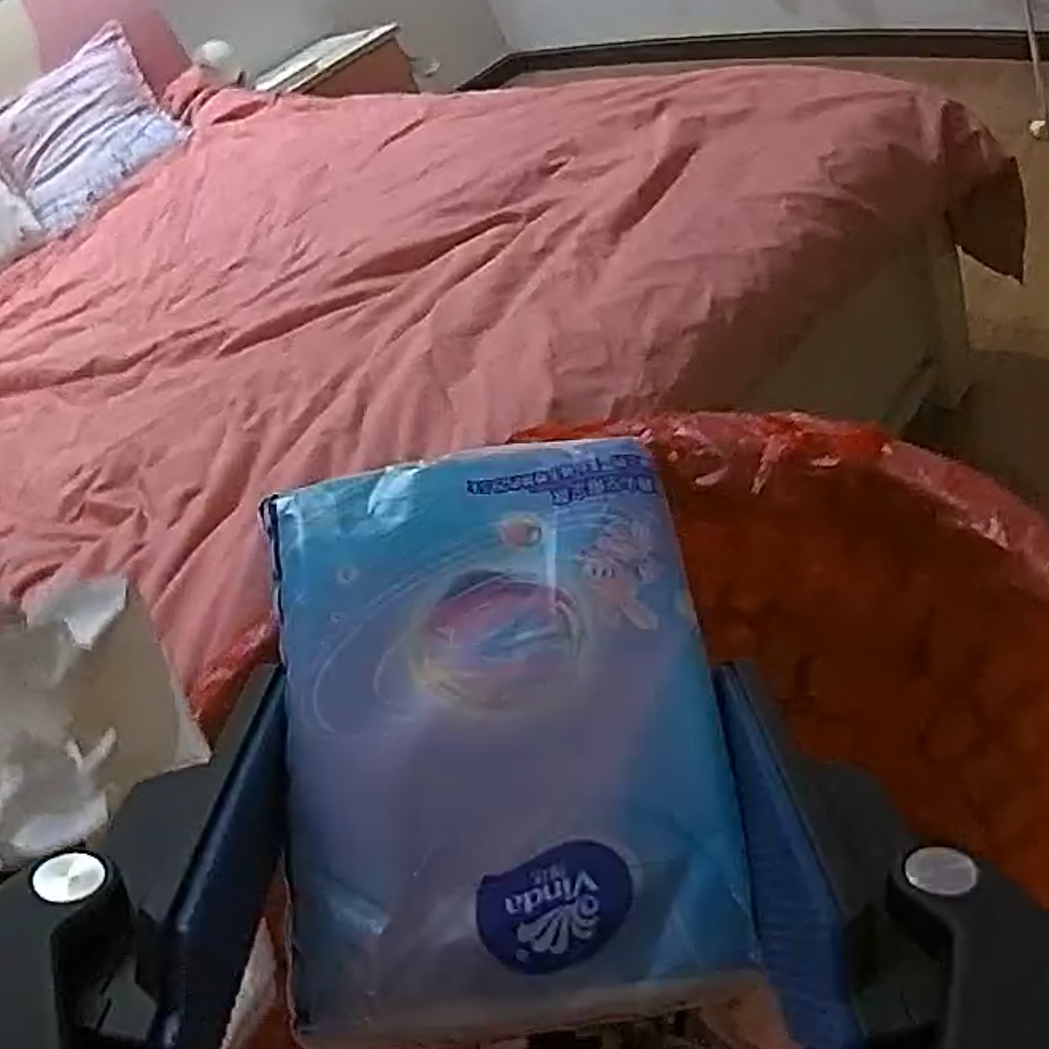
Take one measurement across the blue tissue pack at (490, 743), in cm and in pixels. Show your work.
True size ≈ 4.7 cm
Edge pixels: (290, 771), (717, 712)
Size in the image = √((717 − 290)² + (771 − 712)²) = 431 px
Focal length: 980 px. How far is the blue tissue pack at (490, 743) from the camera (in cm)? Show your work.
Depth = focal length × true size ÷ size in the image = 980 × 4.7 ÷ 431 = 10.7 cm
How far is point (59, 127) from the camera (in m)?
2.022
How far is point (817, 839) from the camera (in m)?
0.081
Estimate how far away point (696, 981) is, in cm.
9.0
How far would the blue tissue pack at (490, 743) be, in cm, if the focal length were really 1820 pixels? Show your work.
Depth = focal length × true size ÷ size in the image = 1820 × 4.7 ÷ 431 = 19.8 cm
